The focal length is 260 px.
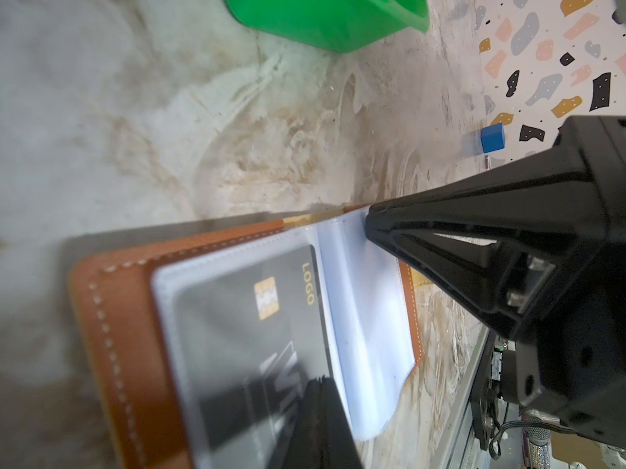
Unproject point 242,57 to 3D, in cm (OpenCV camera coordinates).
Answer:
(-2.5, -5.8, 9.6)

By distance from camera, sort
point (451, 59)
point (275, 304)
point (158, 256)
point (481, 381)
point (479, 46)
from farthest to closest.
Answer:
point (479, 46) → point (451, 59) → point (481, 381) → point (275, 304) → point (158, 256)

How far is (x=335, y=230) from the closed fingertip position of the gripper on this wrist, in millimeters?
60

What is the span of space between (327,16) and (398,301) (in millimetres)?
131

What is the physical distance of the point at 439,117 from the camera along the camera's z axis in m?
0.273

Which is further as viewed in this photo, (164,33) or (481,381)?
(481,381)

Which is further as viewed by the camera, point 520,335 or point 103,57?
point 520,335

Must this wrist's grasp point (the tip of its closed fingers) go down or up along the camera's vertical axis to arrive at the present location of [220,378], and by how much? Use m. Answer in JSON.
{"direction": "up", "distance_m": 0.018}

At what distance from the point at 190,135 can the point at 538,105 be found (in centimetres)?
68.1

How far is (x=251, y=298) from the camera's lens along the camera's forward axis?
0.079 meters

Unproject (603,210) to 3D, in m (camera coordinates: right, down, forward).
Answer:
(0.087, -0.007, 0.076)

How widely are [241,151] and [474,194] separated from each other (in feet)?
0.298

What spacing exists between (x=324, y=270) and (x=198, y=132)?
0.212 ft

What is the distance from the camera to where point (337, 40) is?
121 millimetres

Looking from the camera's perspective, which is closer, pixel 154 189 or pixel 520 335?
pixel 154 189

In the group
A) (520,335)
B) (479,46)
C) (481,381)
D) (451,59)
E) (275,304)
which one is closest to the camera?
(275,304)

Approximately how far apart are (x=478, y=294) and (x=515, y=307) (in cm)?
1.5

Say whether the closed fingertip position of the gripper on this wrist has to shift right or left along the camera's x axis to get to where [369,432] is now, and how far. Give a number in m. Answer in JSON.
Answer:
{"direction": "right", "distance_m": 0.023}

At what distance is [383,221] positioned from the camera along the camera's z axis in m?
0.124

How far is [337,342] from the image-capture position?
11.1 centimetres

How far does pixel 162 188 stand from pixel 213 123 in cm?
2.6

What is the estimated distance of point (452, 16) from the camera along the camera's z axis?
0.349m

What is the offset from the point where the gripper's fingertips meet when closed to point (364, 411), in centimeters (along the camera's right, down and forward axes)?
(2.0, 2.1, 2.2)

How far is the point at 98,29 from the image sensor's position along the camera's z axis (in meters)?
0.066

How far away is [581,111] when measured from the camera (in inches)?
18.88

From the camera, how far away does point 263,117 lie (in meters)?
0.100

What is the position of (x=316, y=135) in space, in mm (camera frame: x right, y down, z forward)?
(2, -42, 122)
